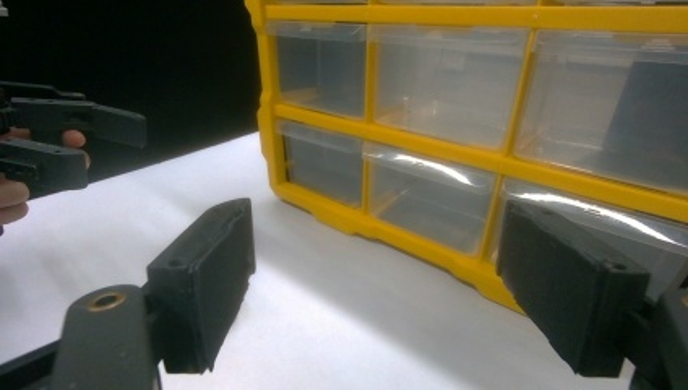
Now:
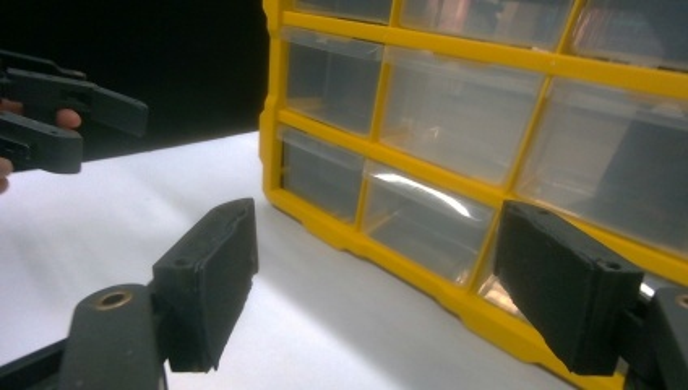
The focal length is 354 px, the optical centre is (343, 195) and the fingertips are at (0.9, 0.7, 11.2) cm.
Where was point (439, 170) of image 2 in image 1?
[436, 143]
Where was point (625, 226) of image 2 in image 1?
[636, 175]
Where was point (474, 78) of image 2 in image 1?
[460, 45]
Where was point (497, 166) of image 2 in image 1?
[494, 130]
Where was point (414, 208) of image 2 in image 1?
[421, 185]
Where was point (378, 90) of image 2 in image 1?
[367, 70]
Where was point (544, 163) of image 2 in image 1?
[544, 121]
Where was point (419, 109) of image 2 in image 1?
[412, 85]
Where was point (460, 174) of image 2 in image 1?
[457, 143]
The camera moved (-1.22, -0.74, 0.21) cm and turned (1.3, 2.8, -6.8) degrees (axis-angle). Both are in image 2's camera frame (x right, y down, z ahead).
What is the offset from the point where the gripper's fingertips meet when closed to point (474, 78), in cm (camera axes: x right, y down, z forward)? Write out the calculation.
Same point in image 1: (460, 45)
Lens distortion: small
Corrected for the turn = (460, 45) rotated by (-1.3, -2.8, 6.8) degrees = (456, 70)
Shift in x = 456 − 474 = -18 px
Pixels from centre = 456 − 343 = 113 px
Depth = (focal length × move right − pixels from centre × move ahead) / shift = (354 × (-1.22) − 113 × 0.21) / (-18) = (-431.88 − 23.73) / (-18) = -455.61 / (-18) = 25.3 cm
Right of the camera = (x − centre x) × depth / focal length = (474 − 343) × 25.3 / 354 = 9.4 cm
Down from the camera = (y − centre y) × depth / focal length = (78 − 195) × 25.3 / 354 = -8.4 cm
From the fingertips = (right, down, depth) − fingertips = (9.4, -8.4, 25.3) − (0.9, 0.7, 11.2) = (8.5, -9.1, 14.1) cm
Between the fingers? no
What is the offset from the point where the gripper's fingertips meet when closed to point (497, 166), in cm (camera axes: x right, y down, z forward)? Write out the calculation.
Same point in image 1: (494, 130)
Lens distortion: small
Corrected for the turn = (494, 130) rotated by (-1.3, -2.8, 6.8) degrees = (479, 156)
Shift in x = 479 − 497 = -18 px
Pixels from centre = 479 − 343 = 136 px
Depth = (focal length × move right − pixels from centre × move ahead) / shift = (354 × (-1.22) − 136 × 0.21) / (-18) = (-431.88 − 28.56) / (-18) = -460.44 / (-18) = 25.6 cm
Right of the camera = (x − centre x) × depth / focal length = (497 − 343) × 25.6 / 354 = 11.1 cm
Down from the camera = (y − centre y) × depth / focal length = (166 − 195) × 25.6 / 354 = -2.1 cm
From the fingertips = (right, down, depth) − fingertips = (11.1, -2.1, 25.6) − (0.9, 0.7, 11.2) = (10.2, -2.8, 14.4) cm
Between the fingers? no
